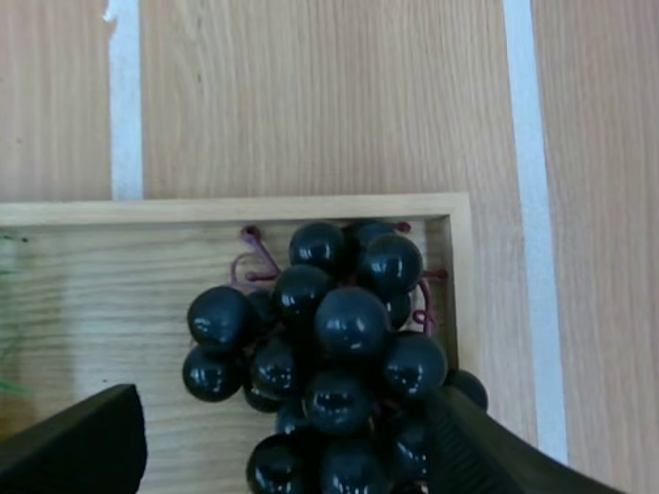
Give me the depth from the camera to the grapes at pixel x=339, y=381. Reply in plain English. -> 14.1 cm.
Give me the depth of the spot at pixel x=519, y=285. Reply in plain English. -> 20.5 cm.
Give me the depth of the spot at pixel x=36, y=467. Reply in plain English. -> 7.7 cm.
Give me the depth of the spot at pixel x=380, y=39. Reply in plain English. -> 21.4 cm.
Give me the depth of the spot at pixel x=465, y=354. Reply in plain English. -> 17.9 cm.
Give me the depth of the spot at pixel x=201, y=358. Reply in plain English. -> 16.6 cm.
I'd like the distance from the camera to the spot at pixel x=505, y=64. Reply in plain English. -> Estimated at 21.4 cm.
